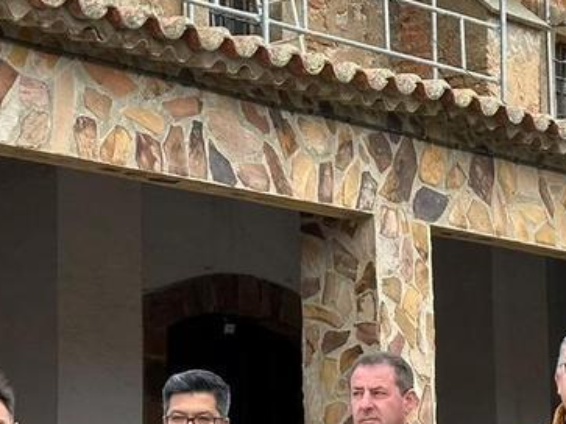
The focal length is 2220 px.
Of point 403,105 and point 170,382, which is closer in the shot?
point 170,382

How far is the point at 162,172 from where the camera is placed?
10172 mm

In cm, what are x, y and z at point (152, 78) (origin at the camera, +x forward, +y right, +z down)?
(1018, -60, -61)

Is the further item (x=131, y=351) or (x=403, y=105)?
(x=131, y=351)

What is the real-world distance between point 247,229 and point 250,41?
4.55m

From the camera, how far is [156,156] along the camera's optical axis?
10.1 m

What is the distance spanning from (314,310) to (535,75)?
7313mm

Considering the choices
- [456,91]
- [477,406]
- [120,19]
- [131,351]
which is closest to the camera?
[120,19]

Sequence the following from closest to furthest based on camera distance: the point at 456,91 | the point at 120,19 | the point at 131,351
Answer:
the point at 120,19 → the point at 456,91 → the point at 131,351

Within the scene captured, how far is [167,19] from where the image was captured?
979cm

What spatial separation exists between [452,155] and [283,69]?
1.79 m

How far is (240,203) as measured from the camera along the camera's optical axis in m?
14.6

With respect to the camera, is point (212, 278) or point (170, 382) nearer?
point (170, 382)

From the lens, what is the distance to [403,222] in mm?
11429

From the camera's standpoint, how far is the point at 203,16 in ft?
52.1

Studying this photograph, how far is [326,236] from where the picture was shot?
37.3 ft

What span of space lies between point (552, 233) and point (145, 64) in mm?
3188

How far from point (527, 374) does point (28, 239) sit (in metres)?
4.89

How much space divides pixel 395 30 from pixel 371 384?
11.7 metres

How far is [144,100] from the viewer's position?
10.1m

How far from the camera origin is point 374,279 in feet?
36.7

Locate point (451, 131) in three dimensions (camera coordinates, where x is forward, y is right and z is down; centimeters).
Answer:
(1176, 89, -43)

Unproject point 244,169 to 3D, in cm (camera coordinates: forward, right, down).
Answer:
(1056, -18, -20)
